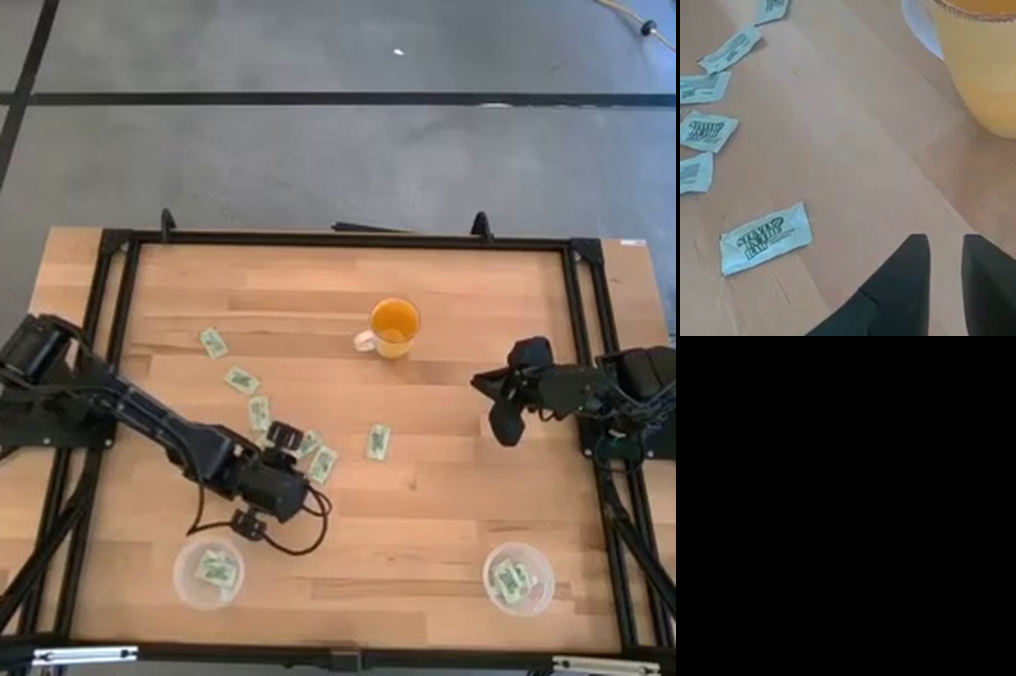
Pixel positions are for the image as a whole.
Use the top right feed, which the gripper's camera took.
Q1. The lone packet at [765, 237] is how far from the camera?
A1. Estimated at 11.3 inches.

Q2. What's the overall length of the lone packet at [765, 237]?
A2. Estimated 2.4 inches.

